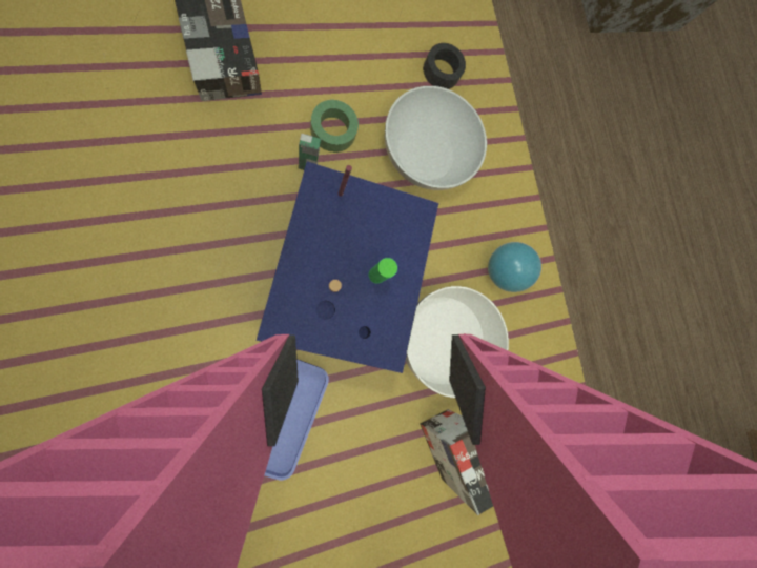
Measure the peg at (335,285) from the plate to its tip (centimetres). ~0.7 cm
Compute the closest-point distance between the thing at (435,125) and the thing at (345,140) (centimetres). ~3.0 cm
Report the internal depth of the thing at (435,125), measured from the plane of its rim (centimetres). ~3.8 cm
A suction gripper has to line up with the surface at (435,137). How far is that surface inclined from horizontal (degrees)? ~0 degrees
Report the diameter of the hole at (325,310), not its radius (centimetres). ~1.7 cm
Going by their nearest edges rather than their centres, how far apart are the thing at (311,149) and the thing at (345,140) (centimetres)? ~1.9 cm
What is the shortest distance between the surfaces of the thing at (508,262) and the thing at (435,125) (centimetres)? ~8.2 cm
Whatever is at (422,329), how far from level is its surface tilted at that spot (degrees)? ~0 degrees
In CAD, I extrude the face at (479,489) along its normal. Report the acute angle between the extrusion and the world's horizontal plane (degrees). ~90 degrees
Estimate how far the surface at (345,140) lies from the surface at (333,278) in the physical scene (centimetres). ~17.3 cm
